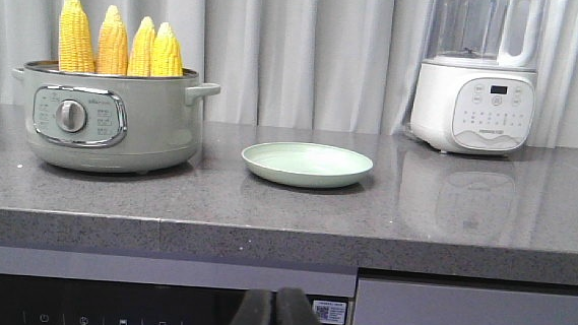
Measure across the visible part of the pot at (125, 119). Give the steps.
Physical size ≈ 23.1 cm
Endpoints: (26, 113), (200, 124)
Apparent size = √((200 - 26)² + (124 - 113)²) = 174 px
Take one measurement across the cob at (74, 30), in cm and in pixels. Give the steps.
Physical size ≈ 4.3 cm
Endpoints: (59, 30), (89, 30)
Apparent size = 89 - 59 = 30 px
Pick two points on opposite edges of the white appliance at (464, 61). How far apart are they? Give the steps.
Physical size ≈ 21.0 cm
Endpoints: (426, 56), (535, 73)
Apparent size = √((535 - 426)² + (73 - 56)²) = 110 px
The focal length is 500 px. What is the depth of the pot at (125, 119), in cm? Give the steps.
Depth = focal length × physical size / apparent size = 500 × 23.1 / 174 = 66.4 cm
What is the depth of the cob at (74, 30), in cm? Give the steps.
Depth = focal length × physical size / apparent size = 500 × 4.3 / 30 = 71.7 cm
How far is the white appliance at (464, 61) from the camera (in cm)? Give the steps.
Depth = focal length × physical size / apparent size = 500 × 21.0 / 110 = 95.5 cm
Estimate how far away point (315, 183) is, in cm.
68.5
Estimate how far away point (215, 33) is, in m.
1.123
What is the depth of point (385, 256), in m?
0.567
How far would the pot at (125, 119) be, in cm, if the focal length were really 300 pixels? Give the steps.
Depth = focal length × physical size / apparent size = 300 × 23.1 / 174 = 39.8 cm
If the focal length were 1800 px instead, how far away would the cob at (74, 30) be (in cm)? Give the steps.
Depth = focal length × physical size / apparent size = 1800 × 4.3 / 30 = 258.0 cm
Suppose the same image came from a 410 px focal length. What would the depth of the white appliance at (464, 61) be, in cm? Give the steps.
Depth = focal length × physical size / apparent size = 410 × 21.0 / 110 = 78.3 cm
